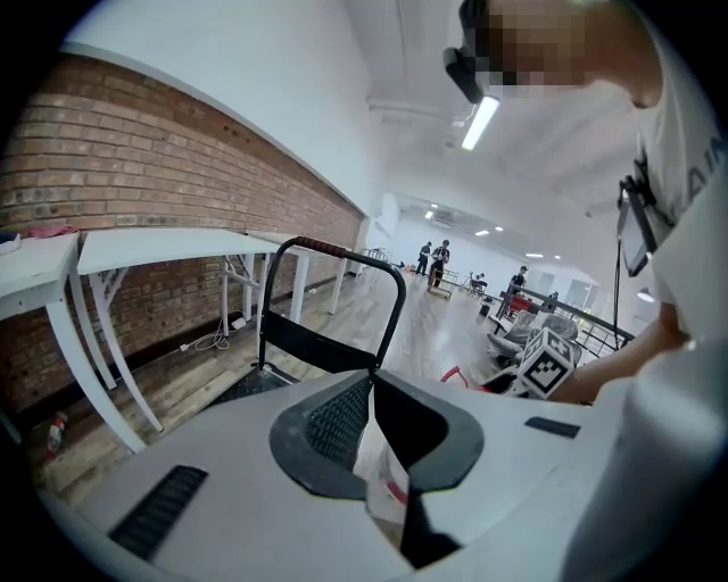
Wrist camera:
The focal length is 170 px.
Tell me how far into the scene the spot at (451, 175) sits, measured from the camera. (Unit: feet) Round it.
Answer:
Along the camera's viewing axis, the spot at (451, 175) is 10 feet out.
Give me the direct distance from the spot at (506, 268) to the spot at (364, 231). (Unit: feet) Round it.
Answer:
The actual distance between the spot at (506, 268) and the spot at (364, 231) is close to 14 feet.
The spot at (298, 188) is how far from the camera (feet)? Round it.
Answer:
The spot at (298, 188) is at a depth of 5 feet.
Give an estimate of the distance between the spot at (251, 148) and the spot at (490, 329). (Unit: feet) Round it.
Answer:
The actual distance between the spot at (251, 148) and the spot at (490, 329) is close to 14 feet.
What is the true 3D distance from the spot at (312, 372) to the spot at (298, 188) (feet)? Round it.
Answer:
The distance separating the spot at (312, 372) and the spot at (298, 188) is roughly 5 feet.
